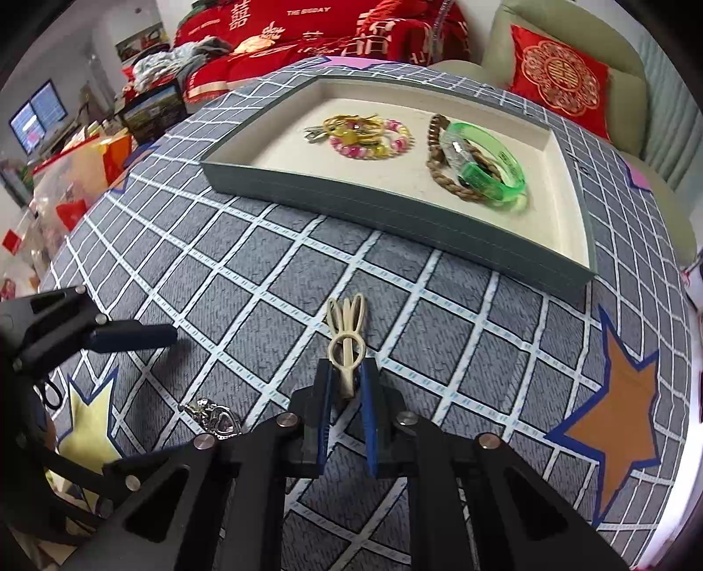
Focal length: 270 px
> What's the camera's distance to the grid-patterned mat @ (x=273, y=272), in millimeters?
Approx. 158 mm.
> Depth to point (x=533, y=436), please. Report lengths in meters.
Approx. 0.102 m.
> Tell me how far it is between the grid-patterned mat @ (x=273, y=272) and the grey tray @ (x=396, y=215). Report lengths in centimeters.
Approx. 7.9 cm.
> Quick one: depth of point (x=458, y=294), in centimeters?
Approx. 14.1 cm.
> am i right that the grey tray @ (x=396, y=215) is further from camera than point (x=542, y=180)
No.
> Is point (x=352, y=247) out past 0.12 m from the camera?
Yes.
